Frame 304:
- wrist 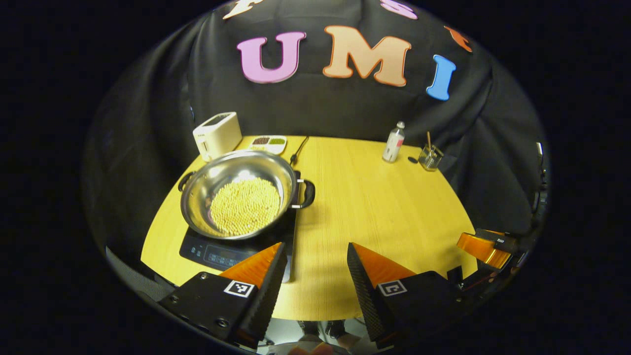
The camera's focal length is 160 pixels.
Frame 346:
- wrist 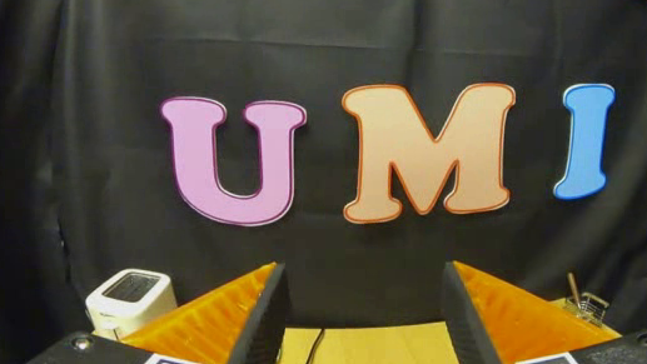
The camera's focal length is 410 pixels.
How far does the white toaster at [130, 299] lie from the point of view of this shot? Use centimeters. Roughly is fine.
67 cm
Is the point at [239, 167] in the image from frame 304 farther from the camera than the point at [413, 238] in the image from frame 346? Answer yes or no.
no
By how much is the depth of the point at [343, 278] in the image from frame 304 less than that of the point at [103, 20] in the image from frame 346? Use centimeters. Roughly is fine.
51 cm
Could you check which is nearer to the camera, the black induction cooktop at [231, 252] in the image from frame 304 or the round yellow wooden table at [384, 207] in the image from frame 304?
the black induction cooktop
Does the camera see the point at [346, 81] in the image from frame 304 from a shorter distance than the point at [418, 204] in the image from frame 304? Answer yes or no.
no
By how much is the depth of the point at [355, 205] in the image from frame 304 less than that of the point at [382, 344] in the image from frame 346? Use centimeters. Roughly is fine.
39 cm
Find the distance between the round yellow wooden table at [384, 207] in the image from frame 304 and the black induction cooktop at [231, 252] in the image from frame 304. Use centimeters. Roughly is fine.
41 cm
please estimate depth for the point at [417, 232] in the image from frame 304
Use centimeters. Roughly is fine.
34 cm
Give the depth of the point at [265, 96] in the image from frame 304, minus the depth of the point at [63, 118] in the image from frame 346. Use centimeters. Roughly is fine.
-24 cm
